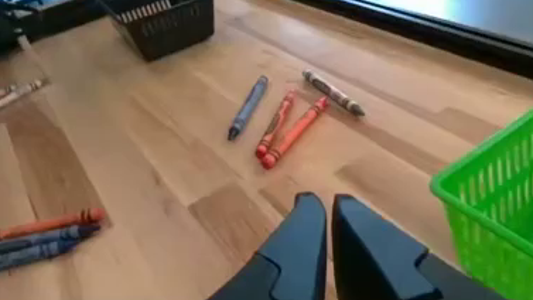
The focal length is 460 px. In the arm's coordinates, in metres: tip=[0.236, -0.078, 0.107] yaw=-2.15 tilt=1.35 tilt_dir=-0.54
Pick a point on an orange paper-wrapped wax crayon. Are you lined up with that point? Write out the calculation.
Orange paper-wrapped wax crayon: at (89, 217)
Spot straight below the gripper: below the picture
Offset right in the picture ≈ -0.166 m
Offset up in the picture ≈ 0.144 m
Picture right, in the arm's axes = (cos(yaw), sin(yaw)) = (cos(-2.15), sin(-2.15)) = (-0.547, -0.837)
Picture up, in the arm's axes = (-sin(yaw), cos(yaw)) = (0.837, -0.547)
Move = offset right * picture right + offset up * picture up = -0.166 * (-0.547, -0.837) + 0.144 * (0.837, -0.547) = (0.211, 0.060) m
New position = tip + move = (0.236, -0.078) + (0.211, 0.060) = (0.447, -0.018) m
Length of the move = sqrt(0.211^2 + 0.060^2) = 0.219 m
Lined up (within 0.02 m)? 0.219 >= 0.02, so no
